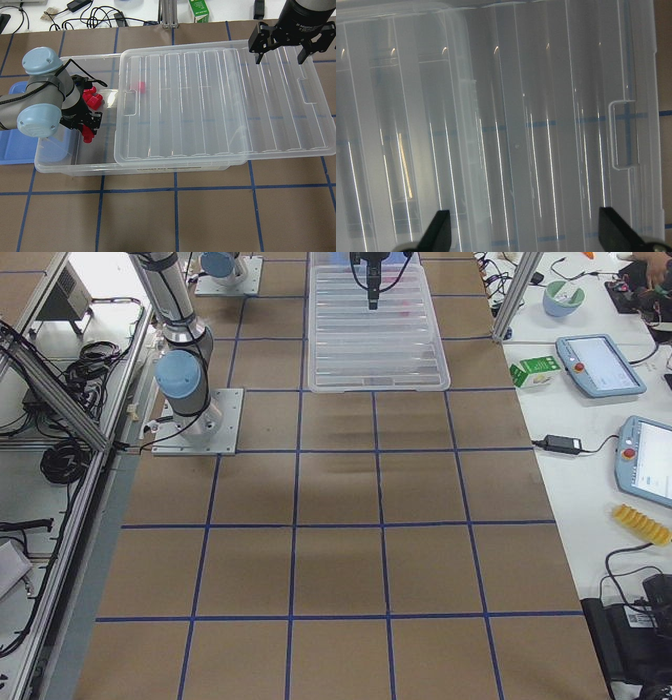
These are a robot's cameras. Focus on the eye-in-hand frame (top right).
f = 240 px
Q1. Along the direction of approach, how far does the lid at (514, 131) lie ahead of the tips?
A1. 12.9 in

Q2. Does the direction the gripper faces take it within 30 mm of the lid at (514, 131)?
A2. yes

